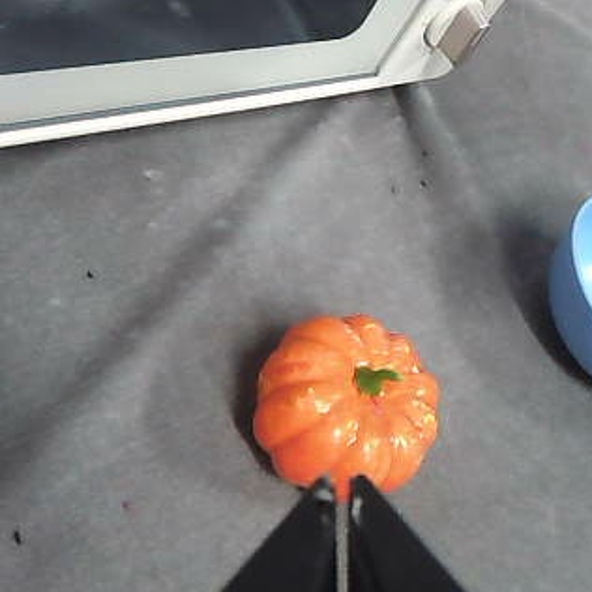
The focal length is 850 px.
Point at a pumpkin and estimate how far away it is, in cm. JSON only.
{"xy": [347, 403], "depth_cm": 35.2}
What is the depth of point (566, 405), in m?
0.475
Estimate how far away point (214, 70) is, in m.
0.414
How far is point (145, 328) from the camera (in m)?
0.383
